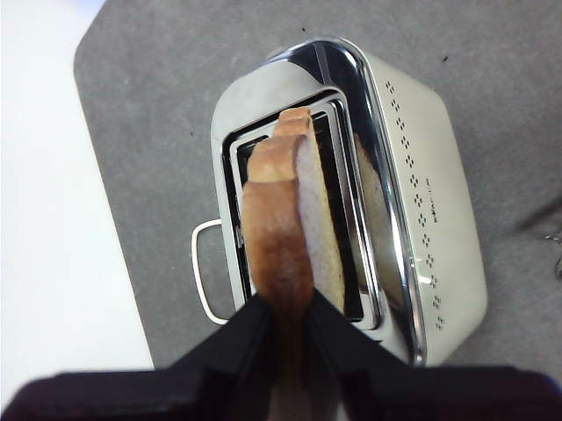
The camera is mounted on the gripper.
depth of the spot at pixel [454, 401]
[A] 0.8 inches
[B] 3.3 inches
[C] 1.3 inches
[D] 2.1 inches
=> D
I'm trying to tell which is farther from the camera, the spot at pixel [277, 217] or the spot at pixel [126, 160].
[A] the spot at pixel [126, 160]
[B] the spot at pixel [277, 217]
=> A
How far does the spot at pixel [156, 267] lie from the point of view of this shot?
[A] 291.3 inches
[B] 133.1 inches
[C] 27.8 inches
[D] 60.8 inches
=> C
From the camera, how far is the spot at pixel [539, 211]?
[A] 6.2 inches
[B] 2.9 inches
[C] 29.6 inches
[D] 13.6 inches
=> D
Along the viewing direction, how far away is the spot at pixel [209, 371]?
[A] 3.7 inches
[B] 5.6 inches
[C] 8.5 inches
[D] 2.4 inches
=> D
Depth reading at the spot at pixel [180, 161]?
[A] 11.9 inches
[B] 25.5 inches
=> B
